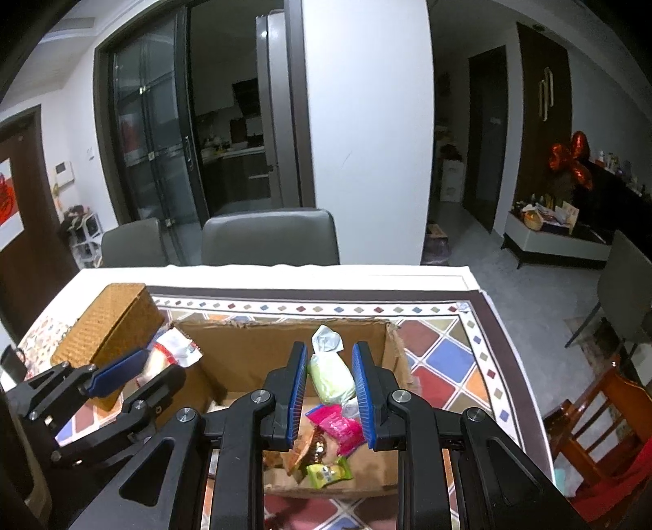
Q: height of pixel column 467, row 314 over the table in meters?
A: 0.000
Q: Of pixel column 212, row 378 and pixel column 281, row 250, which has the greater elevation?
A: pixel column 212, row 378
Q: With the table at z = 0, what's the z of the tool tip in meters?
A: 0.204
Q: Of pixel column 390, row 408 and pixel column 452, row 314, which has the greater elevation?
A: pixel column 390, row 408
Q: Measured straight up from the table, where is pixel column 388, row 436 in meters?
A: 0.233
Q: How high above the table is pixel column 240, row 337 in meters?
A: 0.130
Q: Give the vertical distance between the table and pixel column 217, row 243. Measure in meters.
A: 0.048
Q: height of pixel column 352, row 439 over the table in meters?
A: 0.033
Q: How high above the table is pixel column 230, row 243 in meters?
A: 0.046
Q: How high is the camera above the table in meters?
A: 0.308
